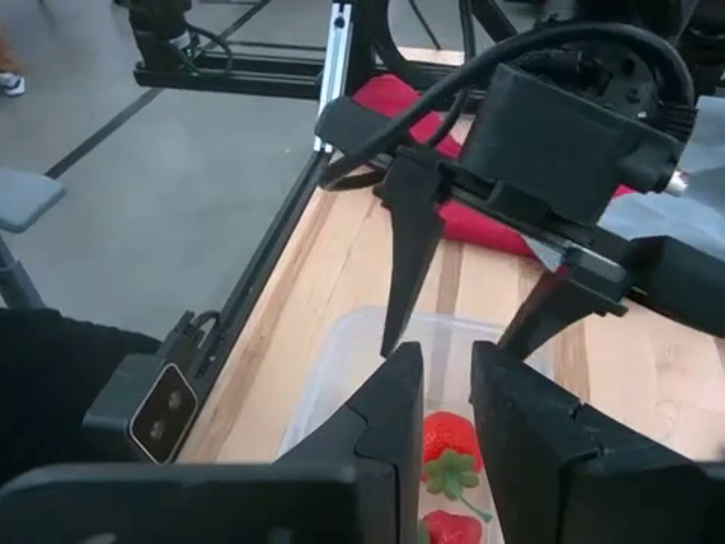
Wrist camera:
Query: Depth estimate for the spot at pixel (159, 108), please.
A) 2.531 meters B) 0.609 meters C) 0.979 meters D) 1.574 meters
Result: A
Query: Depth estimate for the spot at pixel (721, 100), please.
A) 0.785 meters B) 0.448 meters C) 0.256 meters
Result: B
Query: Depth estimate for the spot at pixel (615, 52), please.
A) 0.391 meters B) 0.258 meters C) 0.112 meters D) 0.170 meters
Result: D
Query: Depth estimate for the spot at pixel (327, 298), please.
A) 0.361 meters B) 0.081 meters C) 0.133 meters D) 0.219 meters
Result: A
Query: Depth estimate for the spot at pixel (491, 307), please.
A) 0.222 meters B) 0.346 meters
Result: B
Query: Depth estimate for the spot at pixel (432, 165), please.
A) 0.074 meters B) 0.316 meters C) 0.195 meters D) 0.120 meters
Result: C
